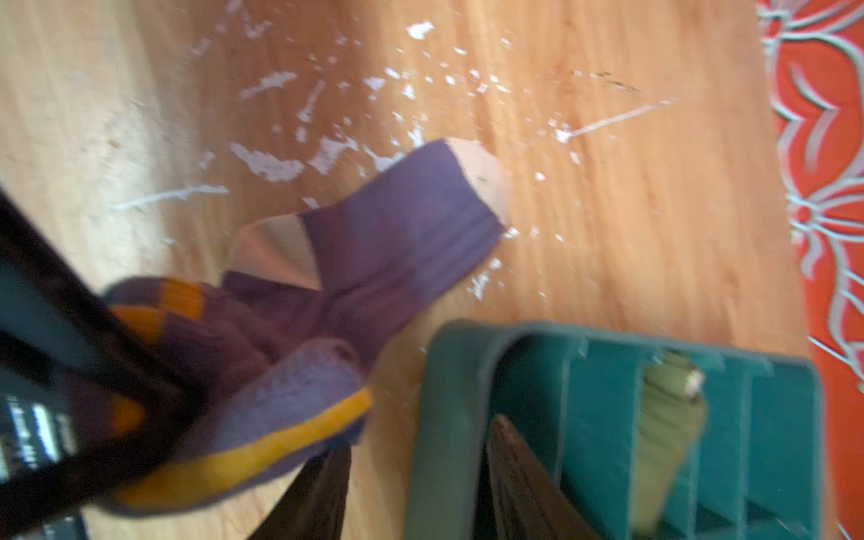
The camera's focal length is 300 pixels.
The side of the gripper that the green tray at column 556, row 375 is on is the right.
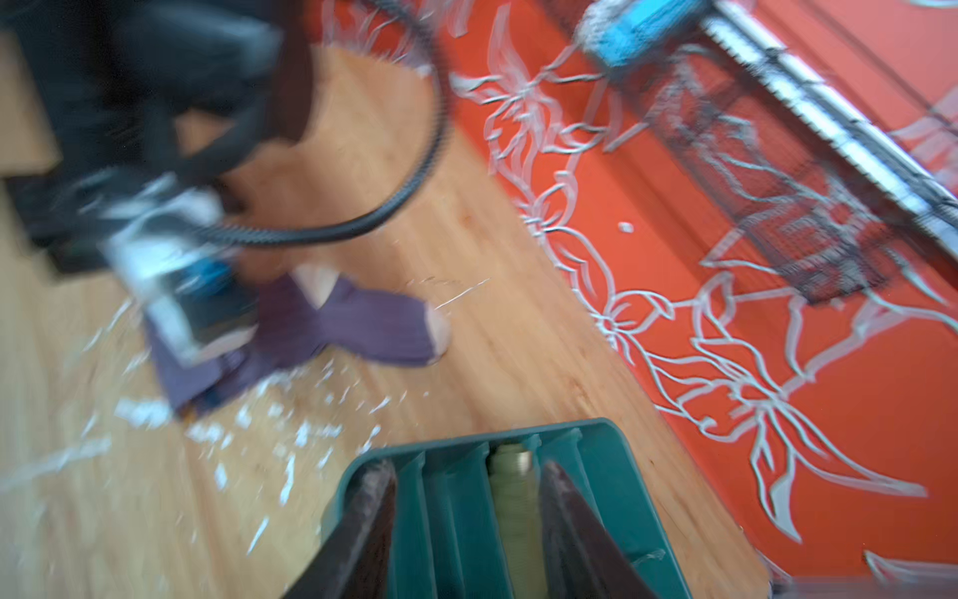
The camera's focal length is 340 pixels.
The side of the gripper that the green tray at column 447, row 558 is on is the left.
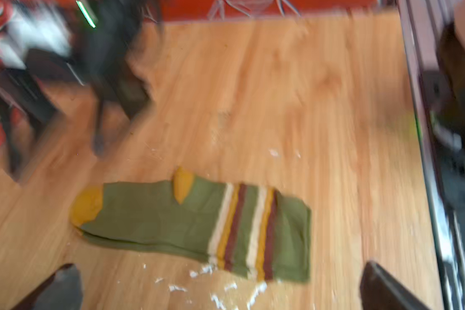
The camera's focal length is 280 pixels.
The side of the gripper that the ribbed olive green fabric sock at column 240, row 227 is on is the right.
